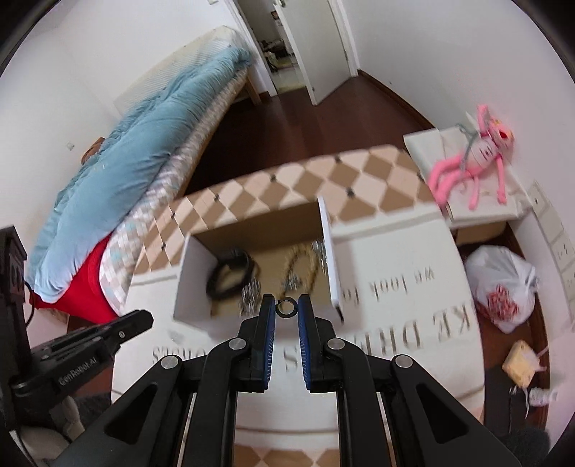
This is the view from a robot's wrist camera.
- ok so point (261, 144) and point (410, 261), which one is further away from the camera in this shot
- point (261, 144)
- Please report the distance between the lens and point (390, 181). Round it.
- 30 cm
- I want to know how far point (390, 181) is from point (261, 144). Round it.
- 125 cm
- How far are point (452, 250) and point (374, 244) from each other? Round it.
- 11 cm
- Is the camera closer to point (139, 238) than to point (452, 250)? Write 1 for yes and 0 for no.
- 0
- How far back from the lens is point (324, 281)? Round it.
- 26 cm
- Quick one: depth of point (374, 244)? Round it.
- 26 cm
